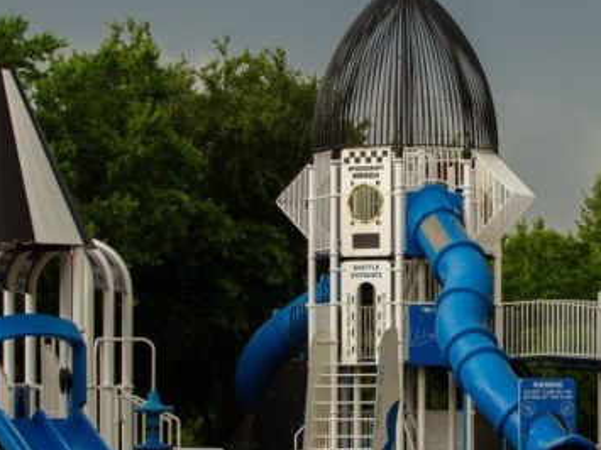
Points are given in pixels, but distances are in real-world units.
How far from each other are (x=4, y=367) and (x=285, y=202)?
61.8 feet

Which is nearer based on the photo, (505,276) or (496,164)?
(496,164)

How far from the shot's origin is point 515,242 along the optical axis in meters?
67.6

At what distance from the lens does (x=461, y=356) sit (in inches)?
1507

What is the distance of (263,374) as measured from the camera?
4519 cm

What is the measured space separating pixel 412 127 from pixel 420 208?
1.95 meters

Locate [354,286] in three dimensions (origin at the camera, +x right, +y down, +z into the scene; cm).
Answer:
(97, 111, 4172)

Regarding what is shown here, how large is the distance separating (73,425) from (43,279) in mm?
22301

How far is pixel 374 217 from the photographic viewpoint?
1659 inches

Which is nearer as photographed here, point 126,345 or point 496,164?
point 126,345

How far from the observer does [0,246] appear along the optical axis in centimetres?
2569

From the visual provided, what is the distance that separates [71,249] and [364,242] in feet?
52.3

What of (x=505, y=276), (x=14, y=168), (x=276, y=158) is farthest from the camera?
(x=505, y=276)

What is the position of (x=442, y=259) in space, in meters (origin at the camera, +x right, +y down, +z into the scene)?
(2.45, 0.60, 40.15)

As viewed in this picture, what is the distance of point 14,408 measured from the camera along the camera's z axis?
24.5m

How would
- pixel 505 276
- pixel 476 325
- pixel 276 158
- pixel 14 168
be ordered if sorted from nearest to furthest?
1. pixel 14 168
2. pixel 476 325
3. pixel 276 158
4. pixel 505 276

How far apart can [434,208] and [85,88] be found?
389 inches

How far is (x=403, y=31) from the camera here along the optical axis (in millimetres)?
43197

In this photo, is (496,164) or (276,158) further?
(276,158)

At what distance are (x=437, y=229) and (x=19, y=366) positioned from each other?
32.4ft

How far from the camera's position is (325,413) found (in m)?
42.8

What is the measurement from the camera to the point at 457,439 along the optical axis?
4236 cm

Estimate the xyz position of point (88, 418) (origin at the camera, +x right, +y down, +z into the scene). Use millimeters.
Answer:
(-2296, 2109, 25575)
